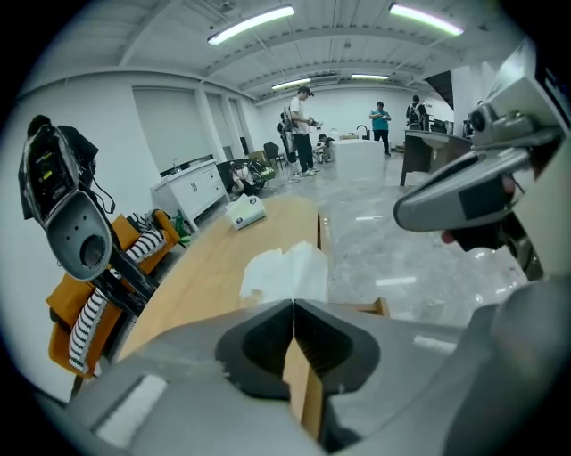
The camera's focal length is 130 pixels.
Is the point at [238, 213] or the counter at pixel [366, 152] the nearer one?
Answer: the point at [238, 213]
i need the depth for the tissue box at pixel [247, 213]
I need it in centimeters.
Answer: 47.3 cm
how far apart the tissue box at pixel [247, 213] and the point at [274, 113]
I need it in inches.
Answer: 192.6 in
